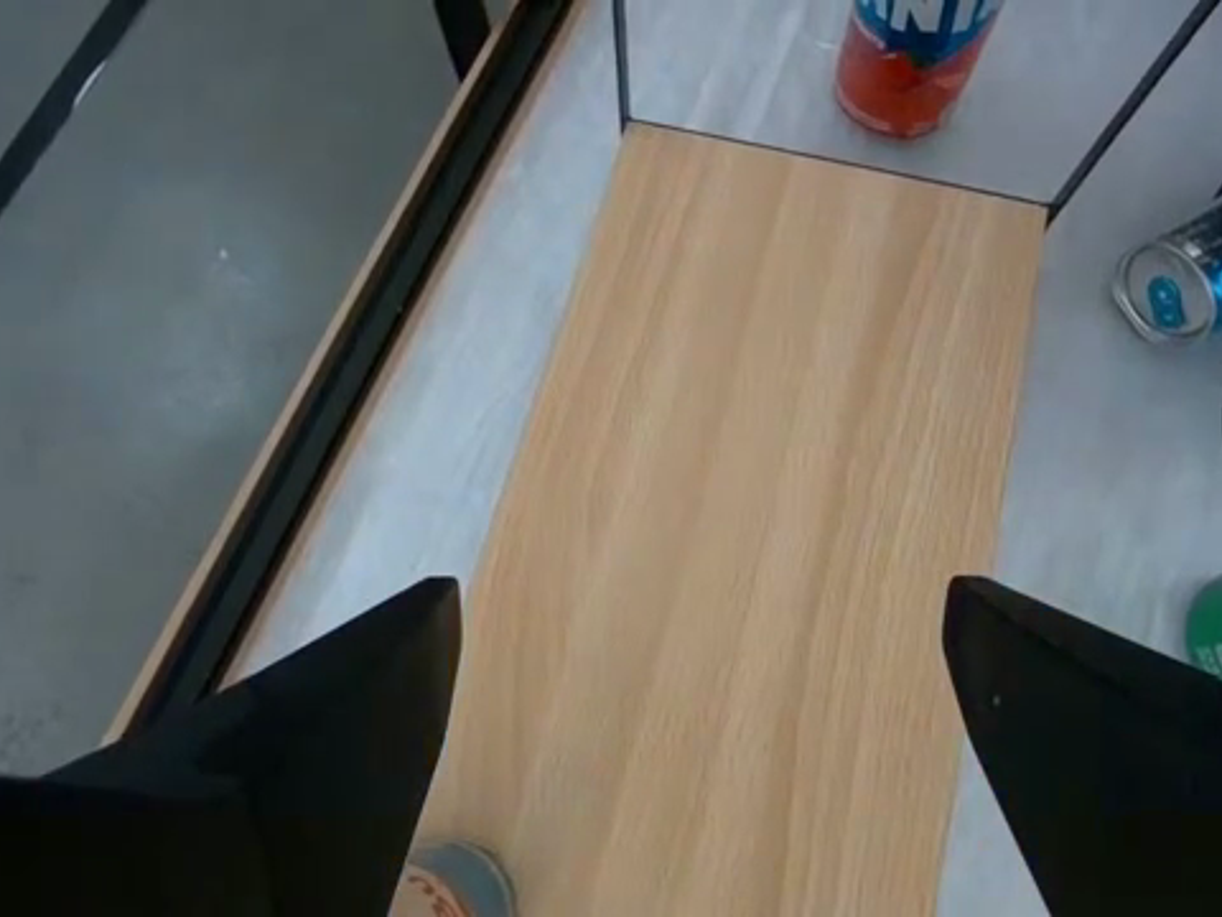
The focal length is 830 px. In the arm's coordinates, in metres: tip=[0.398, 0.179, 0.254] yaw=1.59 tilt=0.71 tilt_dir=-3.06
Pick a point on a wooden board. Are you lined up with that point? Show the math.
Wooden board: pixel (790, 459)
Where the gripper would land if lowered vertically: (680, 716)
Gap right in the picture ~ 0.048 m
Gap up in the picture ~ 0.100 m
Picture right, in the arm's axes = (cos(yaw), sin(yaw)) = (cos(1.59), sin(1.59)) = (-0.019, 1.000)
Picture up, in the arm's axes = (-sin(yaw), cos(yaw)) = (-1.000, -0.019)
Move = gap right * picture right + gap up * picture up = 0.048 * (-0.019, 1.000) + 0.100 * (-1.000, -0.019) = (-0.101, 0.046) m
New position = tip + move = (0.398, 0.179) + (-0.101, 0.046) = (0.297, 0.225) m
Length of the move = sqrt((-0.101)**2 + 0.046**2) = 0.111 m
Lined up (within 0.02 m)? 0.111 >= 0.02, so no
